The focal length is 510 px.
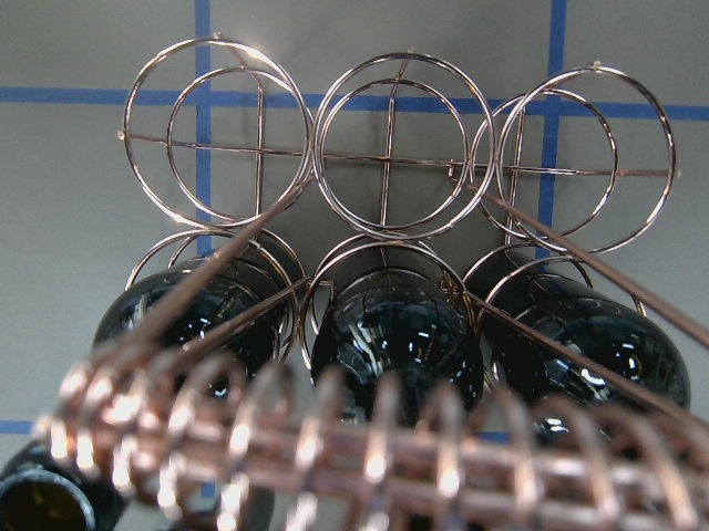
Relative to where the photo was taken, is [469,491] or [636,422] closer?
[469,491]

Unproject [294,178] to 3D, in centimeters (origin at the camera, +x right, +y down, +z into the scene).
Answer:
(-4.6, -5.7, 35.0)

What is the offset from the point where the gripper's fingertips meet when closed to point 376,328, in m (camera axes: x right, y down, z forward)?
(-0.005, -0.035, 0.035)

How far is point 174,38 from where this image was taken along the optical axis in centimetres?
33.8

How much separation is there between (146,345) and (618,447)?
0.538 feet

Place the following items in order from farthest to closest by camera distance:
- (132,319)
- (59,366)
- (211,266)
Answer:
(59,366) → (211,266) → (132,319)

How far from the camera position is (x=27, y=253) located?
1.173ft

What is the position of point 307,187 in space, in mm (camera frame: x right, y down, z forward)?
(-37, -51, 352)

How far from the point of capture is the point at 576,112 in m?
0.35

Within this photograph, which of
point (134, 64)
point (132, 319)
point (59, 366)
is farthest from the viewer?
point (59, 366)

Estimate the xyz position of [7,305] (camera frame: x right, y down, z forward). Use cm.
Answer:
(-25.2, 3.1, 36.3)

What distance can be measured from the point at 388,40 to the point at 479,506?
0.30m

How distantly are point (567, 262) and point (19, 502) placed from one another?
326 mm

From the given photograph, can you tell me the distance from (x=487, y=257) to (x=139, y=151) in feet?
0.81

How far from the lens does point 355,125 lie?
346 mm

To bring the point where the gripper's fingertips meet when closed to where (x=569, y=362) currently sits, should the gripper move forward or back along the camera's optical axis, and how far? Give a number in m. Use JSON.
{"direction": "forward", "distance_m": 0.039}

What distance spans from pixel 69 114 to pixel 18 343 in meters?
0.17

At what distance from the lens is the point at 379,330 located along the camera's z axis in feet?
0.63

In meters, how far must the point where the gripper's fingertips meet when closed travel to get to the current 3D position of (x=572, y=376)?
0.08

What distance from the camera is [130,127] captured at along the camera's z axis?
1.132 feet

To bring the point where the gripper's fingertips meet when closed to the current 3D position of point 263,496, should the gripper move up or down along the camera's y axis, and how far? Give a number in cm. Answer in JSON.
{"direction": "down", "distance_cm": 3.3}

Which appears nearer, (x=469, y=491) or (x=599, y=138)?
(x=469, y=491)

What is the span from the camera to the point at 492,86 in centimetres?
34.4

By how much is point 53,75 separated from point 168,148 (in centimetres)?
9.0

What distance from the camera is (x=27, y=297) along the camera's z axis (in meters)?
0.36

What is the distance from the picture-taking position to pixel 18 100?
343 mm
